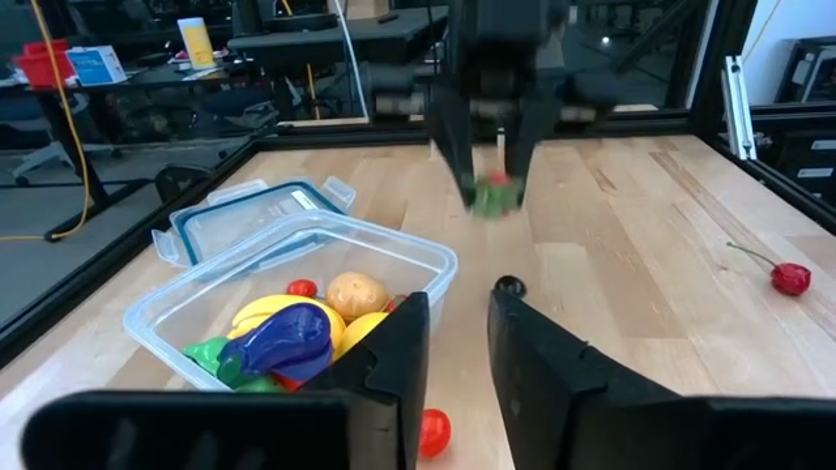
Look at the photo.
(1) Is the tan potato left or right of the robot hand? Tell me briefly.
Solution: Hmm, left.
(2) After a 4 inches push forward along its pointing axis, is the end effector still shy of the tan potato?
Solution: Yes.
